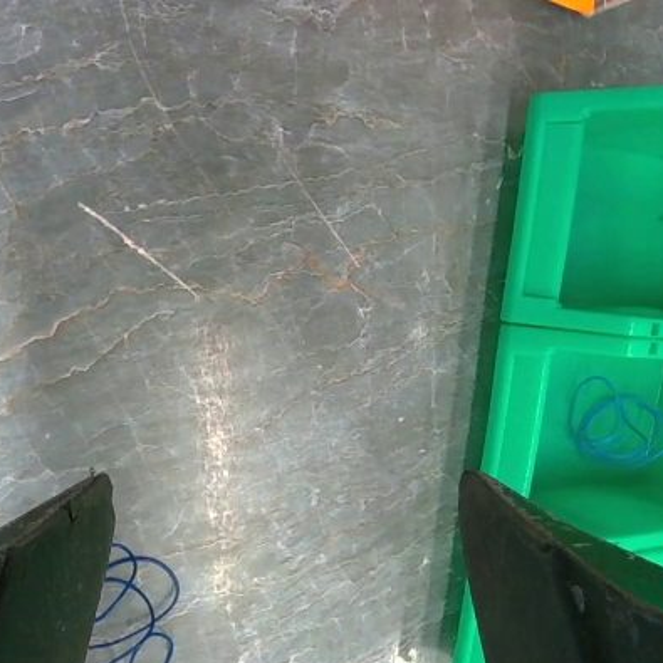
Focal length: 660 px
Input: Which side of the fingers is the green tray located at x=640, y=235 on, and how far over in centimeters?
Output: right 22.9 cm
Input: Estimate how much forward motion is left before the fingertips draw even with the green tray located at x=640, y=235. (in centimeters)
Output: 27.5 cm
